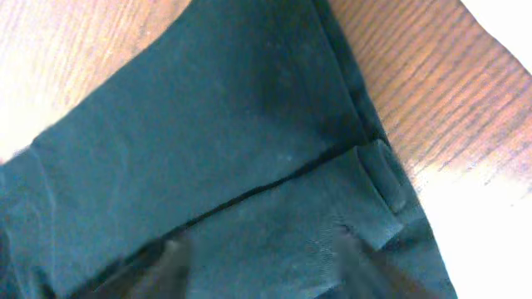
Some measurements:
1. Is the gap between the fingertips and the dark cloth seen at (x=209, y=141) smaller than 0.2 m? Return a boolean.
True
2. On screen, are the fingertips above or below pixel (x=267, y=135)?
Below
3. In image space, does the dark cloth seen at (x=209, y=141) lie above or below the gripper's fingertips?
Above
